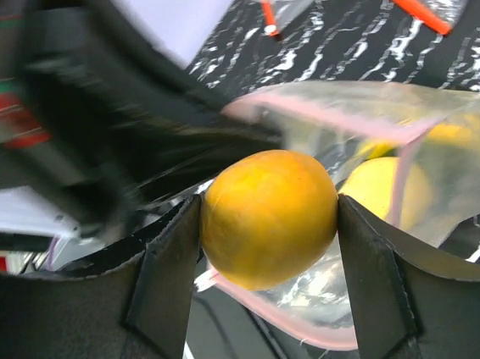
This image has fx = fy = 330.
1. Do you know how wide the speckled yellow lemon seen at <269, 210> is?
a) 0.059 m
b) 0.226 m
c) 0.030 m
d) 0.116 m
a) 0.059 m
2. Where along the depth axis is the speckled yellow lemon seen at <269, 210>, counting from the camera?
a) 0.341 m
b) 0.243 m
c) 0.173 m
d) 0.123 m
d) 0.123 m
